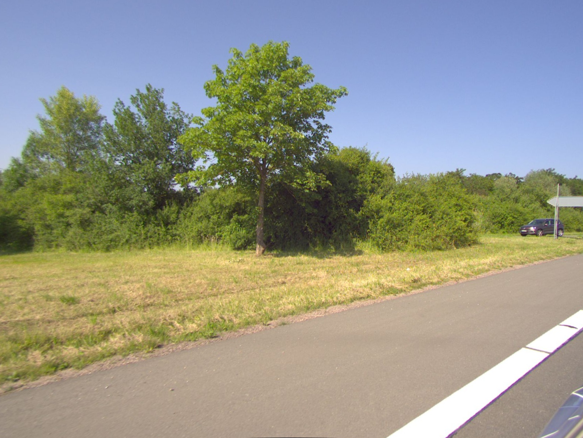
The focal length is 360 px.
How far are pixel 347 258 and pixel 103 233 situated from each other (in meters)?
15.3

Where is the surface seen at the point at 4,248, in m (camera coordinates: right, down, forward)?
(-18.14, 1.75, 22.97)

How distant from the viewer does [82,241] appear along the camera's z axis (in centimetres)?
2157

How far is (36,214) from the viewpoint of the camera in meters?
22.9

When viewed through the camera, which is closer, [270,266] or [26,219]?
[270,266]

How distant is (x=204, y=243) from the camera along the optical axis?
804 inches

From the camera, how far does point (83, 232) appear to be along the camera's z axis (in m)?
21.6

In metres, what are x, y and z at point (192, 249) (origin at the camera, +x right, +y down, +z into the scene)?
(-5.59, 1.66, 20.53)

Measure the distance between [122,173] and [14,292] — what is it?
62.8ft

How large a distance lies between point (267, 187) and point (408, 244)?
7192 mm

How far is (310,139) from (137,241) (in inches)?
491

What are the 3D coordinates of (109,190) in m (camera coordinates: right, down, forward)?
(-10.81, -1.61, 21.57)

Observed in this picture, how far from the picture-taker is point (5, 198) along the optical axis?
82.9 ft

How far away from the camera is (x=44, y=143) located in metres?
29.7

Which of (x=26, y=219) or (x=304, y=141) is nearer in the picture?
(x=304, y=141)

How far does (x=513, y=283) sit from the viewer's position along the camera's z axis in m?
8.17

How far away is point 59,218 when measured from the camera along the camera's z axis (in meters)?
23.1

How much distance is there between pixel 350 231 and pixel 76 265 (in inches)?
480

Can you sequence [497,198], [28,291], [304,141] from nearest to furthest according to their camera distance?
[28,291]
[304,141]
[497,198]

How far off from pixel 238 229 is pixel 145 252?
5.49 meters

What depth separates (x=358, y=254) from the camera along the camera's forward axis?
16.0 m

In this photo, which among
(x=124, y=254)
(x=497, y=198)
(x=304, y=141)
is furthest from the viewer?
(x=497, y=198)

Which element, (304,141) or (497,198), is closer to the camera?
(304,141)
